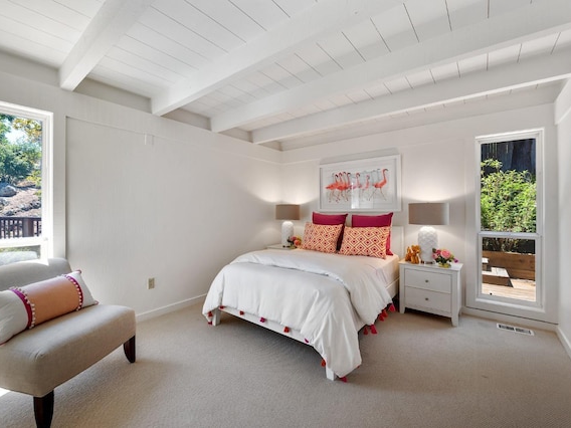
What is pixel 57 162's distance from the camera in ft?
7.49

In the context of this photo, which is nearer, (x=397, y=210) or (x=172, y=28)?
(x=172, y=28)

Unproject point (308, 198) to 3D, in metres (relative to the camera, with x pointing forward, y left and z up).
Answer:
(4.42, -0.37, 0.26)

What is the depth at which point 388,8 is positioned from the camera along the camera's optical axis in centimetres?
140

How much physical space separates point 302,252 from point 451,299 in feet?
5.45

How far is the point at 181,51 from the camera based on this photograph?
210 cm

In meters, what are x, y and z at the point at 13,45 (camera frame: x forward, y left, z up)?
(1.99, 2.10, 1.30)

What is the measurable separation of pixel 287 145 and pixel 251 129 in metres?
0.78

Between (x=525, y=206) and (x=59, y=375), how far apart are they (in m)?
4.26

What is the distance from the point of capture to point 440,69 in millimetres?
2397

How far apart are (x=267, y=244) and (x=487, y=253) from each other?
9.78ft

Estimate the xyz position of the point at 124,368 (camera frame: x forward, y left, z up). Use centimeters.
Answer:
(202, 125, -120)

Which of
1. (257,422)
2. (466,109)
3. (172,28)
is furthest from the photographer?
(466,109)

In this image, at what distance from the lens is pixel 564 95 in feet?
7.83

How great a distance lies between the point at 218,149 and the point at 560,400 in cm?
390

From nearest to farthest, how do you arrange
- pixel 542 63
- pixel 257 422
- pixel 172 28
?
pixel 257 422
pixel 172 28
pixel 542 63

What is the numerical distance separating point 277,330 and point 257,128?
119 inches

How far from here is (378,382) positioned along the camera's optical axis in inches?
74.2

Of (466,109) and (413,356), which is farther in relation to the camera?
(466,109)

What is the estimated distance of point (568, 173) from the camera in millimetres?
2303

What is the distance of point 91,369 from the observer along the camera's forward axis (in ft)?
6.55

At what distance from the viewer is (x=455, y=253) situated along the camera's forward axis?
10.5 ft

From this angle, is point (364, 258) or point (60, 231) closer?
point (60, 231)
